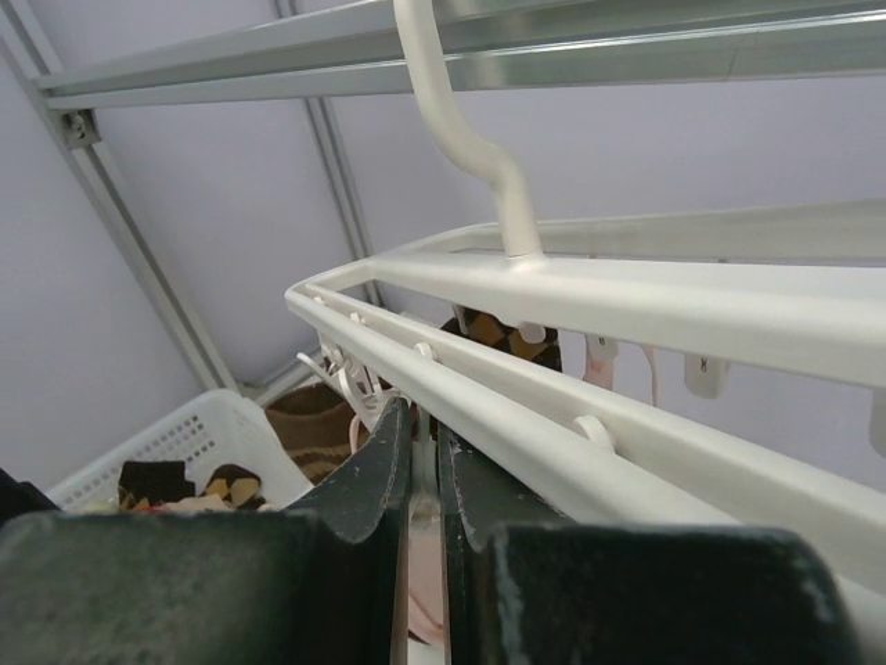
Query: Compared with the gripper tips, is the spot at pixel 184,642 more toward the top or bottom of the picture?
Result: bottom
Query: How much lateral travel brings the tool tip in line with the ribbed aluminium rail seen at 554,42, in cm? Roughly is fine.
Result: 3 centimeters to the right
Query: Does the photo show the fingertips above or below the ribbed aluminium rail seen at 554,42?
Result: below
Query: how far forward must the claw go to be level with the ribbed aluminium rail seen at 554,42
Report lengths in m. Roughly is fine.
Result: 0.07 meters
